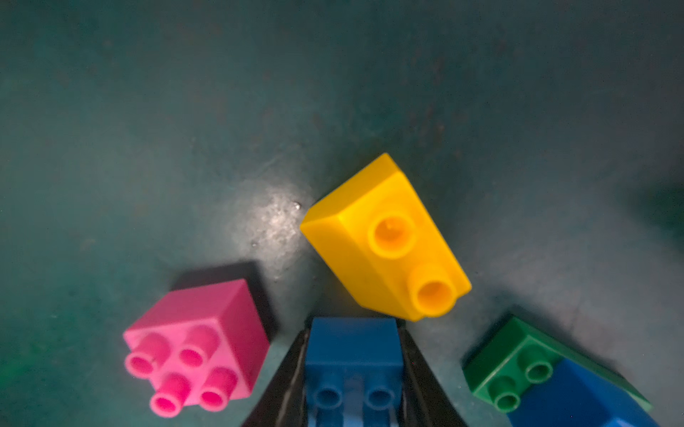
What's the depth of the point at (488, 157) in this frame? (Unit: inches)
approx. 3.0 in

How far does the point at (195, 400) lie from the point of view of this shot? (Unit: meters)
approx. 0.080 m

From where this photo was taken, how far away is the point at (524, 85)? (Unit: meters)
approx. 0.069 m

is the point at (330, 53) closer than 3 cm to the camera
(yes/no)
no

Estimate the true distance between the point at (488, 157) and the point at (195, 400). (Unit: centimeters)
approx. 12.1 cm

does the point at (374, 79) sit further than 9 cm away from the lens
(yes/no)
no

